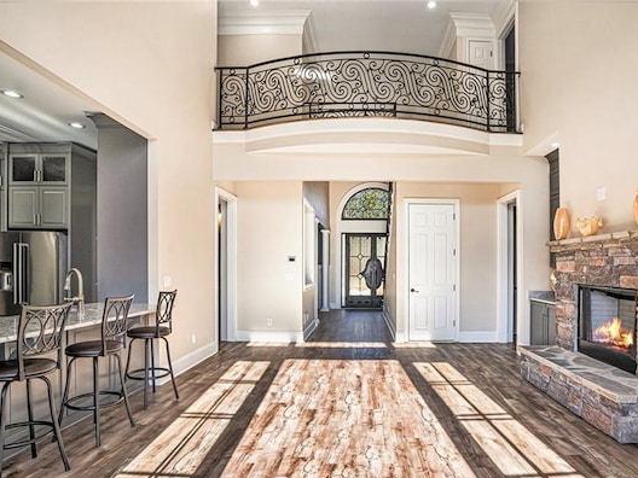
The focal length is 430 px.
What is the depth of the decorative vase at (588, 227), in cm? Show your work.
Opposite edges: (576, 225), (603, 225)
Physical span ≈ 26.4 cm
Span in the image = 603 − 576 = 27 px
Depth = focal length × physical span ÷ span in the image = 430 × 26.4 ÷ 27 = 420.4 cm
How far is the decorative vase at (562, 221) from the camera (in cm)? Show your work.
Opposite edges: (561, 207), (561, 240)
Physical span ≈ 36.7 cm
Span in the image = 240 − 207 = 33 px
Depth = focal length × physical span ÷ span in the image = 430 × 36.7 ÷ 33 = 478.2 cm
